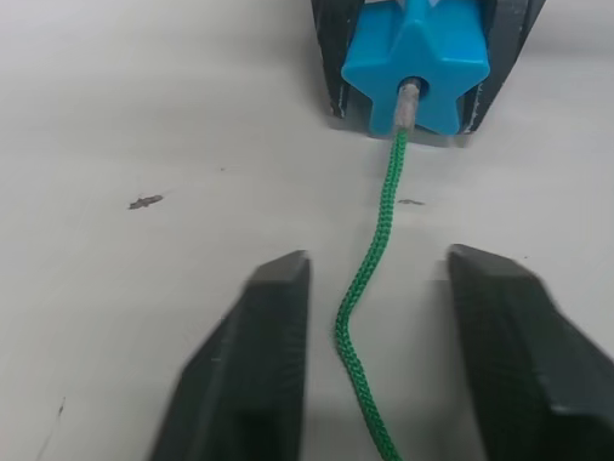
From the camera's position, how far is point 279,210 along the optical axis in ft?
0.373

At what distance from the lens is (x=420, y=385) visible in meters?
0.091

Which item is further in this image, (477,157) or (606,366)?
(477,157)

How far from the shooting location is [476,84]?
10.6cm

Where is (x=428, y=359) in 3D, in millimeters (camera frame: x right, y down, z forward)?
(24, 26, 94)

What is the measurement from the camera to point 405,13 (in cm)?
10.1

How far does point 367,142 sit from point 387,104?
1.4cm

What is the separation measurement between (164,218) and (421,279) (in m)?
0.061

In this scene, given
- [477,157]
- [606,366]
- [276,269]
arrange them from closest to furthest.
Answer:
[606,366]
[276,269]
[477,157]

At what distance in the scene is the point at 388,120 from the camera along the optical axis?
120mm

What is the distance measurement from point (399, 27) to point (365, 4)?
23mm

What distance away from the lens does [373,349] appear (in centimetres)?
9.5

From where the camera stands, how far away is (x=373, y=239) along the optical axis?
0.347 ft

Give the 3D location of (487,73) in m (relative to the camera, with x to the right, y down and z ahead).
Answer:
(0.040, -0.035, 0.103)

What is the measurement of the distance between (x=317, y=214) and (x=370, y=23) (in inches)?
1.89

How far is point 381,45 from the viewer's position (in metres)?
0.108

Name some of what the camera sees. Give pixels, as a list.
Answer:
- green lace (362, 279)

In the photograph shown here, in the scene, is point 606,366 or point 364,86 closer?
point 606,366
